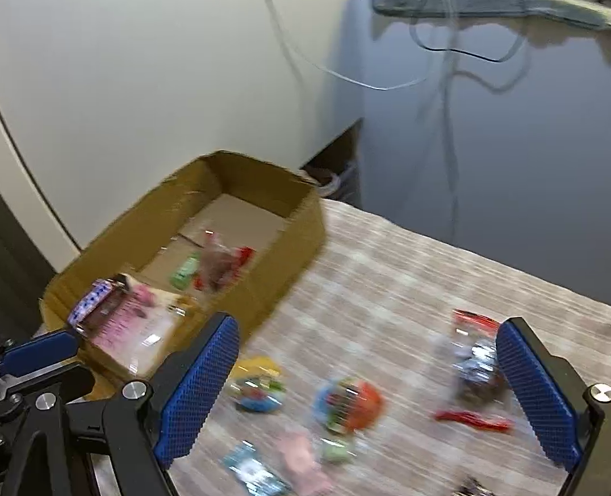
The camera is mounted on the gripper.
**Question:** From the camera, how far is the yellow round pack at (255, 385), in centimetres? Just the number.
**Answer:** 23.7

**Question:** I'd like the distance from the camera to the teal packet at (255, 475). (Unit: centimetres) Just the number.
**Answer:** 20.2

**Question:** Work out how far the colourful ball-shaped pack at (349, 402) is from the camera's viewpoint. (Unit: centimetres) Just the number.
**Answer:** 21.5

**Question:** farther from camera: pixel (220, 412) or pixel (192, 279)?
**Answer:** pixel (192, 279)

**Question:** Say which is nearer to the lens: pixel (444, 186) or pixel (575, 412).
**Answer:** pixel (575, 412)

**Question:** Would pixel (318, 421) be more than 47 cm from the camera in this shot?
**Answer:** No.

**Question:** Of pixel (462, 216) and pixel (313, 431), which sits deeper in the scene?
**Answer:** pixel (462, 216)

